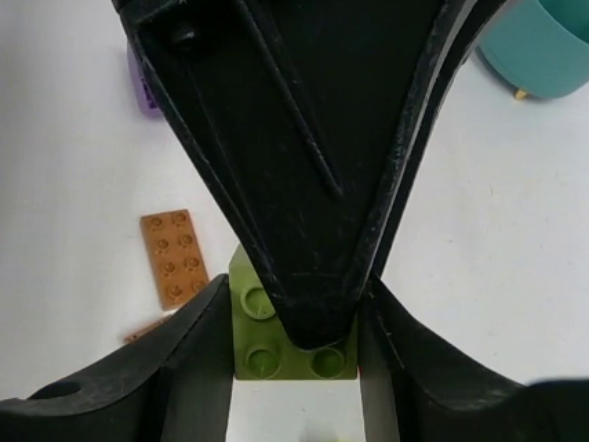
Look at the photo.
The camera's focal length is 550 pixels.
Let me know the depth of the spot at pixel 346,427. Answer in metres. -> 0.35 m from the camera.
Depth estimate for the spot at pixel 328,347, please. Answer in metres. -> About 0.13 m.
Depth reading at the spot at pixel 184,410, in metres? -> Around 0.08 m.
